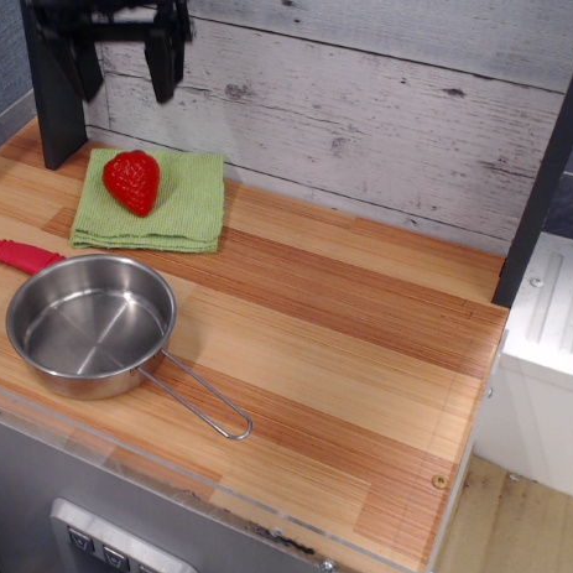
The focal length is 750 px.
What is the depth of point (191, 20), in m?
0.436
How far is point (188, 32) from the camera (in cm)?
43.3
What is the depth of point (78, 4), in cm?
43.2
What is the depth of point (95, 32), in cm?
45.1
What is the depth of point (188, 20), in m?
0.437
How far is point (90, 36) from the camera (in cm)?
45.4
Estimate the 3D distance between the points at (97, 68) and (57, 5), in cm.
5.9
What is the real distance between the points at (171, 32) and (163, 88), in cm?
3.5
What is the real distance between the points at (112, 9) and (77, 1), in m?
0.021
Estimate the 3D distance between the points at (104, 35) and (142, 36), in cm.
2.5
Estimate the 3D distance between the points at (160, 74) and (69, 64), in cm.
5.9
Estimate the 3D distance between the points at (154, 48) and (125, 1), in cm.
3.0
